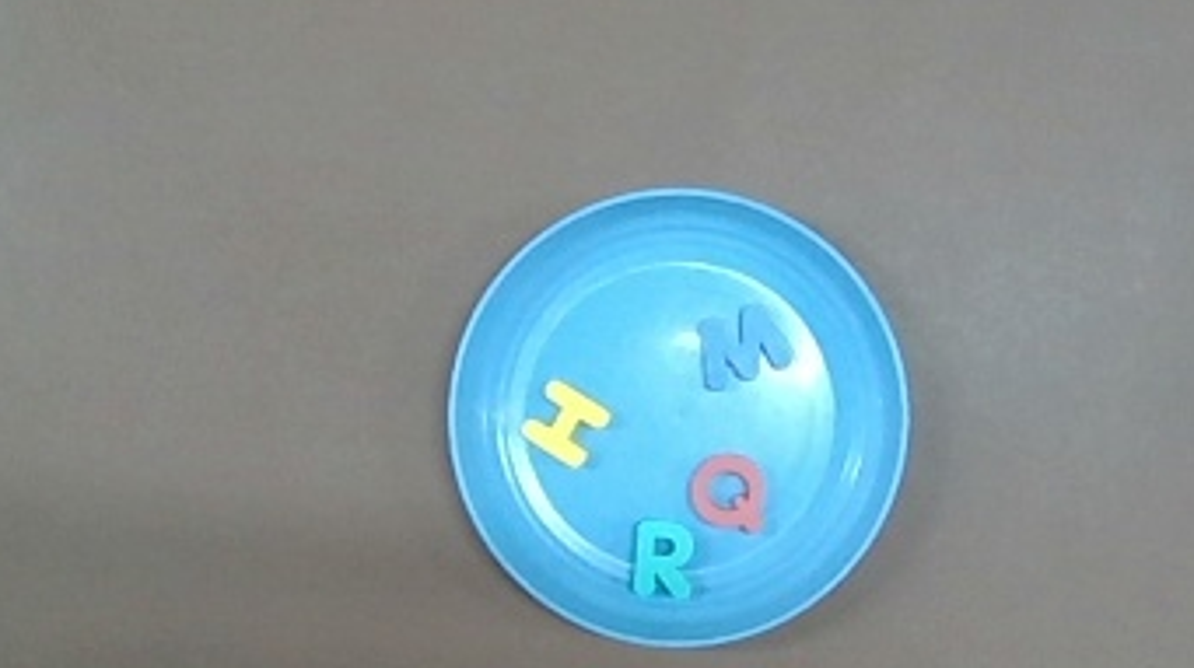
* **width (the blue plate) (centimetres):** 19.8
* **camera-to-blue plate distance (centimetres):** 60.1
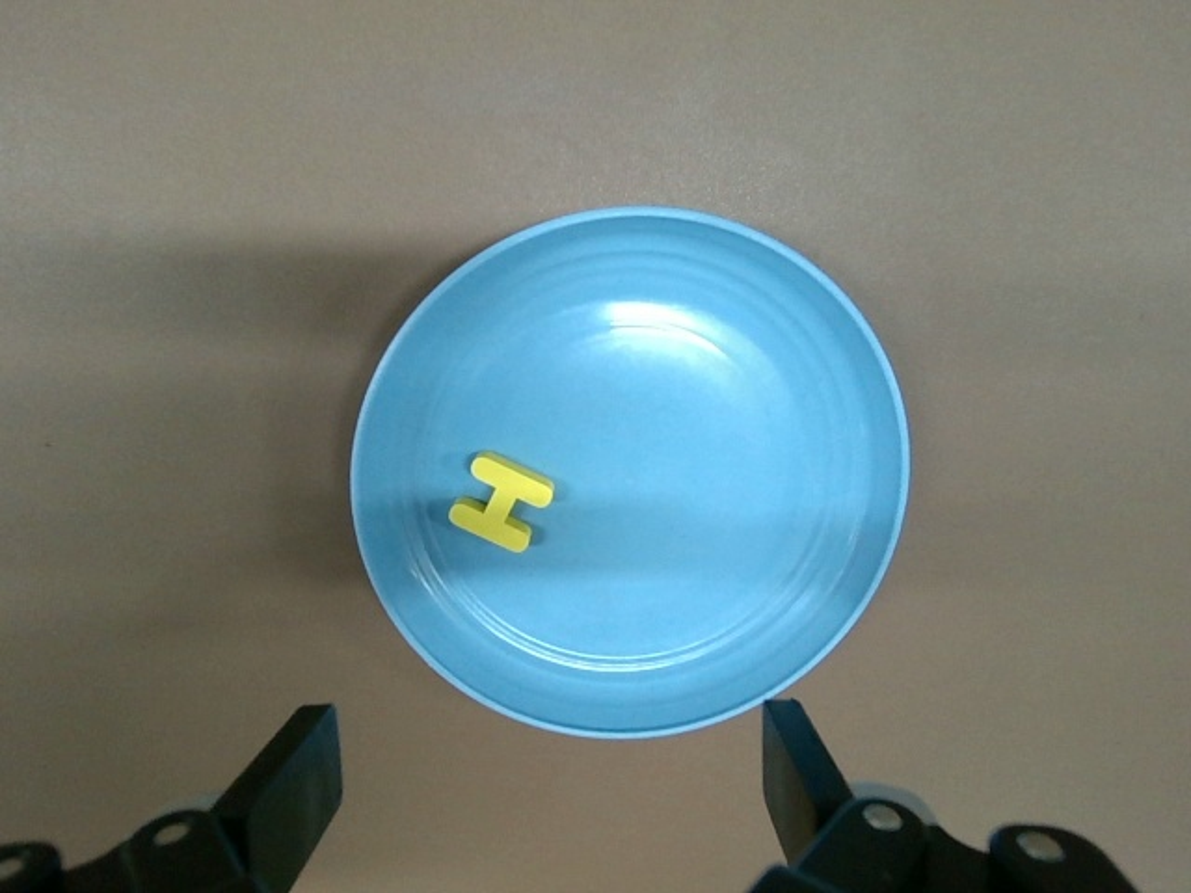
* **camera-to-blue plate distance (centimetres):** 26.2
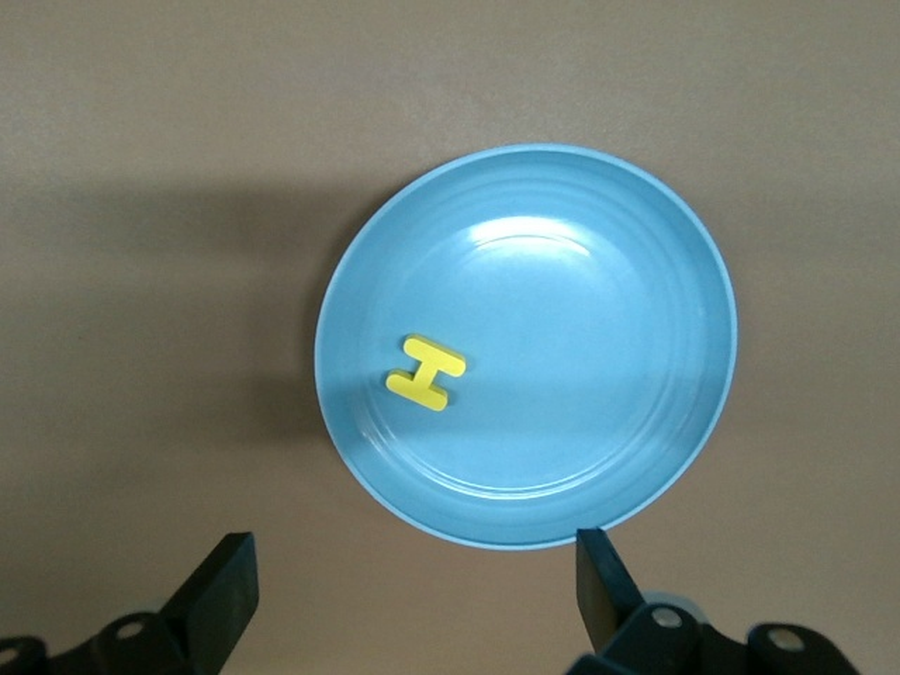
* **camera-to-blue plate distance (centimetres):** 26.0
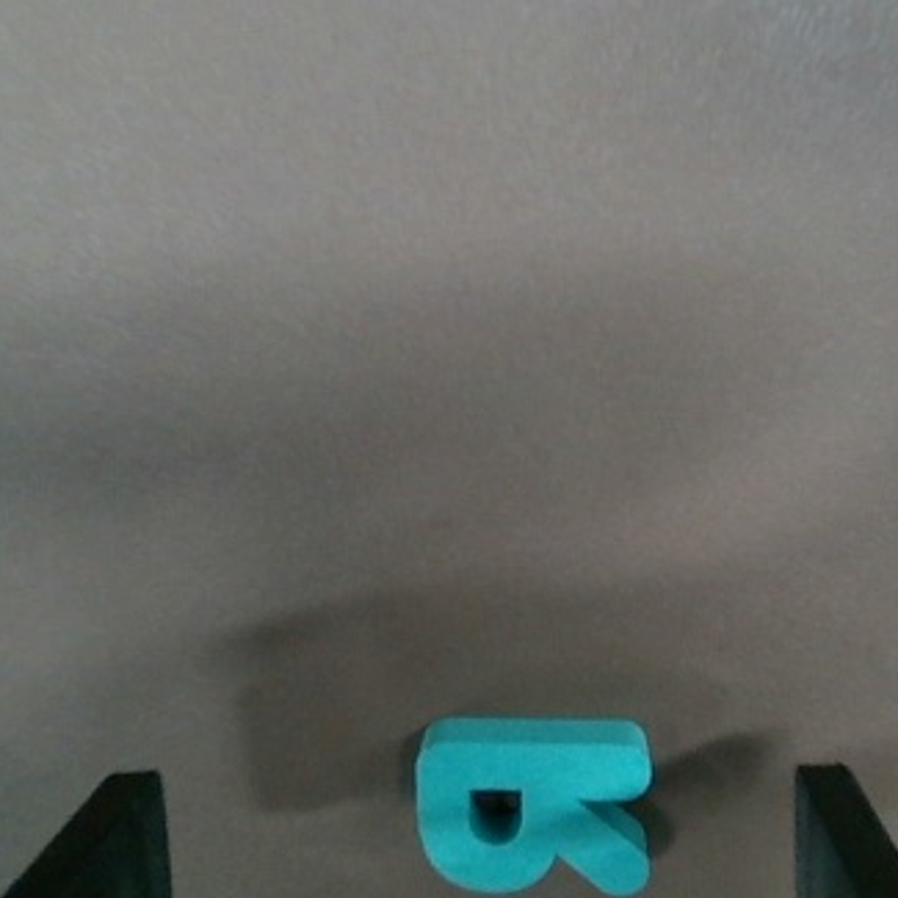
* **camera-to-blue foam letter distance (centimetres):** 15.5
